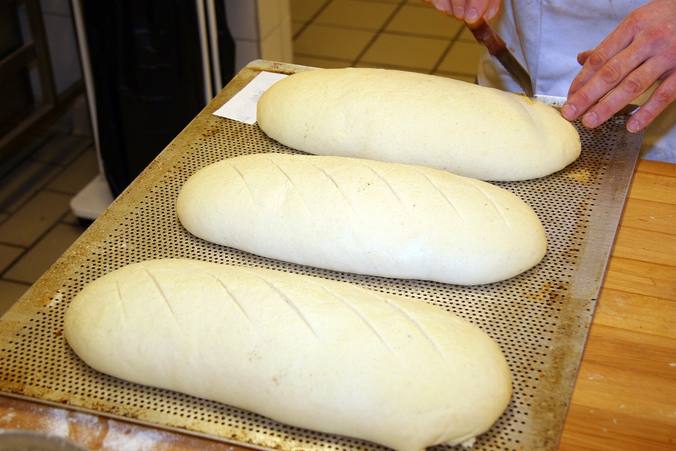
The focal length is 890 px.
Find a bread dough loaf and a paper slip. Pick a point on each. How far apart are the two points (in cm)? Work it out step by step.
Bread dough loaf: pixel (294, 351), depth ≈ 62.7 cm
Paper slip: pixel (248, 98), depth ≈ 88.7 cm
Difference in the image plane ≈ 22.1 cm
Depth difference = 88.7 - 62.7 = 26.0 cm
Straight-line distance = sqrt(difference in the image plane^2 + depth difference^2) = sqrt(22.1^2 + 26.0^2) = 34.1 cm
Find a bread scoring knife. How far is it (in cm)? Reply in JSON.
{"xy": [501, 54], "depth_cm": 81.5}
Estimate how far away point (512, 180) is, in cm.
79.2
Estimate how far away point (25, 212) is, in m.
1.271
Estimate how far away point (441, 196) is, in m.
0.727
